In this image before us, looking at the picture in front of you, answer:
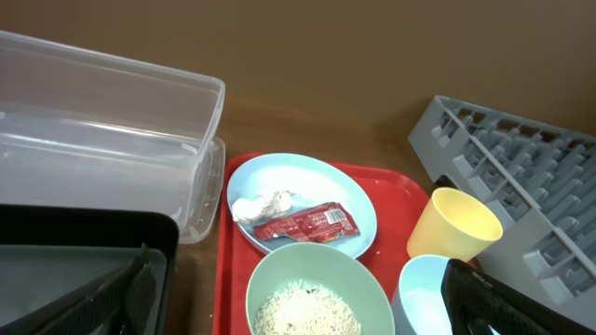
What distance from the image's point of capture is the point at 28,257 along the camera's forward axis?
250 mm

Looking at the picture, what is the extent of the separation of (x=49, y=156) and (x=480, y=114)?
703 mm

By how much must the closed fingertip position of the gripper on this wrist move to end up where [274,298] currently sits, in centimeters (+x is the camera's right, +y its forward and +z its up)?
(-2.1, 17.6, -8.3)

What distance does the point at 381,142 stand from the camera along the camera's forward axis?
23.52 inches

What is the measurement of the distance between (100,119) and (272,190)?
9.96 inches

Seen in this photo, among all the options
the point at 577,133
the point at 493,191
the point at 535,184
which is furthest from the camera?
the point at 577,133

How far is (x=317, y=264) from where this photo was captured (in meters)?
0.29

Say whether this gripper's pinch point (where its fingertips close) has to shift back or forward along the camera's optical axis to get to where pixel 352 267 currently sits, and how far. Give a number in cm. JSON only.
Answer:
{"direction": "forward", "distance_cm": 18.3}

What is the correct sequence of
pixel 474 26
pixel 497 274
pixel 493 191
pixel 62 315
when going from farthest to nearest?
pixel 474 26, pixel 493 191, pixel 497 274, pixel 62 315

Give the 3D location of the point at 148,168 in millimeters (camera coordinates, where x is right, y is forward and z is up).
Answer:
(-120, 240, 0)

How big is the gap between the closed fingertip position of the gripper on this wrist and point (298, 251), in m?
0.19

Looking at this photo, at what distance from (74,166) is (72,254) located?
0.09m

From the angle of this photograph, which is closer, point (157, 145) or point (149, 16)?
point (157, 145)

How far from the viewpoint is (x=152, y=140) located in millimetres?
409

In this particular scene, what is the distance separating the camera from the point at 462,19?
525 mm

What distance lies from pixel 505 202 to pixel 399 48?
32.0 cm

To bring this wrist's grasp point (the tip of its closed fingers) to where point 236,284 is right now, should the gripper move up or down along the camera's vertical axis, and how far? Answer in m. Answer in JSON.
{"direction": "down", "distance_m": 0.074}

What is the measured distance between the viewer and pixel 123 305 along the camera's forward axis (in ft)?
0.26

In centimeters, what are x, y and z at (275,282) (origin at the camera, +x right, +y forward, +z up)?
(-2.1, 27.7, -10.5)

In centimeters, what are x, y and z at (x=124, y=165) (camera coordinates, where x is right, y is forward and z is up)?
(-13.3, 22.9, 0.3)

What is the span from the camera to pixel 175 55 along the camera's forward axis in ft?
1.77

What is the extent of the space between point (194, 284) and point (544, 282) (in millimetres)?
355

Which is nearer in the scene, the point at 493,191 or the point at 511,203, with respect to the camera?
the point at 511,203

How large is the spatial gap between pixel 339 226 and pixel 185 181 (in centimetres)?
18.2

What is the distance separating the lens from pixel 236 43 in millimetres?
533

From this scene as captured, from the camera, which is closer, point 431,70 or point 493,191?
point 493,191

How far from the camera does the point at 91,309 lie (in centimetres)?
6.8
